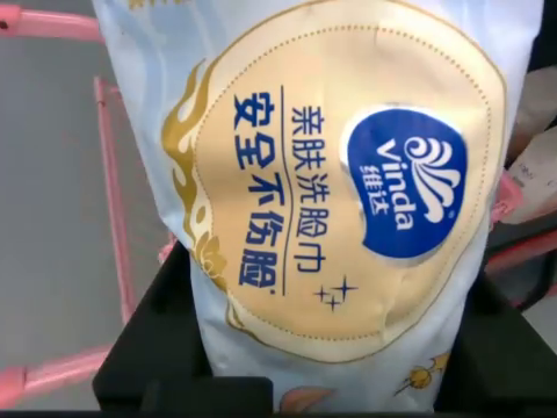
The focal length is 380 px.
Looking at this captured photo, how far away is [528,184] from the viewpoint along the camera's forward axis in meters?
0.555

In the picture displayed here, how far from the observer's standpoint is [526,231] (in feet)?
2.084

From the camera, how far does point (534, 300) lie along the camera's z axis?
0.990 metres

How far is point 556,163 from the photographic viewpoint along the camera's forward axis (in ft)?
1.708

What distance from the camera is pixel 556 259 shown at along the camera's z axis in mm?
1037

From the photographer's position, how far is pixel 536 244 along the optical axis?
63.8 centimetres

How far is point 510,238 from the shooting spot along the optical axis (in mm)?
632

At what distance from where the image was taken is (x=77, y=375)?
253mm
